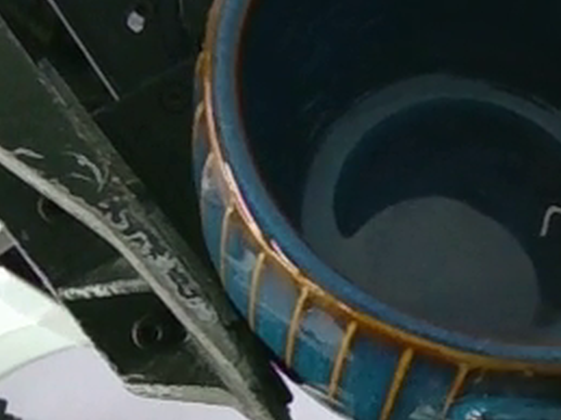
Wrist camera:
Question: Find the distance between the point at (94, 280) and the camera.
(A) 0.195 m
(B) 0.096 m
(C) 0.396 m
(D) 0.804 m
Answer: (A)

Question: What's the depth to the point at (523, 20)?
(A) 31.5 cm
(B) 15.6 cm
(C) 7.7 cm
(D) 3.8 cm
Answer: (B)

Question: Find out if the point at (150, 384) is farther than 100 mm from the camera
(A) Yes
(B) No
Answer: (A)

